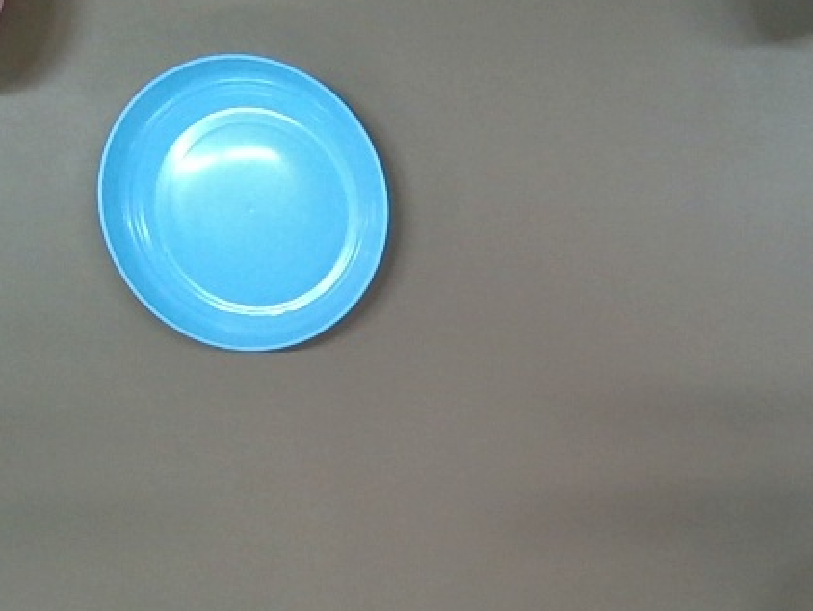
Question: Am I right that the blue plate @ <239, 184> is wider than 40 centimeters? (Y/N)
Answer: N

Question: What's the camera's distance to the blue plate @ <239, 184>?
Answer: 52.6 centimeters

